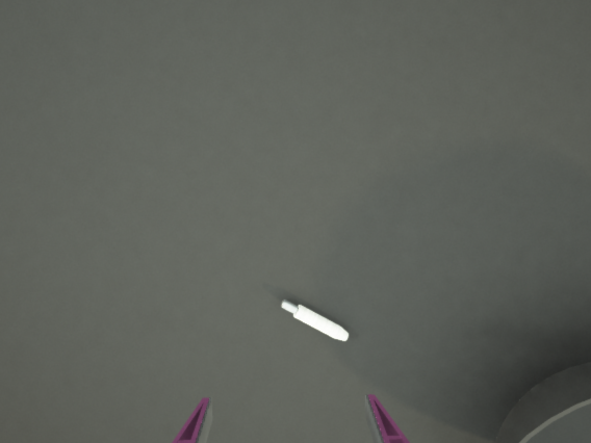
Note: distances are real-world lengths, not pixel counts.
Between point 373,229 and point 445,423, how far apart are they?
16.5 cm

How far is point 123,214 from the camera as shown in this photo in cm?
24.5

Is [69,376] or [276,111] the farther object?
[69,376]

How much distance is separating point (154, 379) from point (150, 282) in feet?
0.270

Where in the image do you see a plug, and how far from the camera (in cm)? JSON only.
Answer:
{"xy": [315, 320], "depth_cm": 25.8}

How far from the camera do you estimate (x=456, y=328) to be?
264mm

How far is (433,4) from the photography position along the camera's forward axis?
19.4 cm

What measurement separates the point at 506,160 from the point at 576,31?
0.067 meters

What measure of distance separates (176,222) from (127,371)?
0.424 feet

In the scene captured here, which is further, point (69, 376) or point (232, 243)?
point (69, 376)

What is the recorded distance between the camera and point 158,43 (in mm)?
206

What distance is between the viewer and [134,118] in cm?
22.2

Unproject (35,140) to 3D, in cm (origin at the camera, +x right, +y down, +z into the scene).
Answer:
(-14.9, -4.6, 23.0)

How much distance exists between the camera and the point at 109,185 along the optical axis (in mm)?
238

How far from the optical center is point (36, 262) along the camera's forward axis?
0.261 m

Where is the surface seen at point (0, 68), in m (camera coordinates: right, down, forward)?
(-0.159, -0.083, 0.215)

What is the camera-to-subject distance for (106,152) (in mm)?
230

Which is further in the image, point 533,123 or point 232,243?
point 232,243
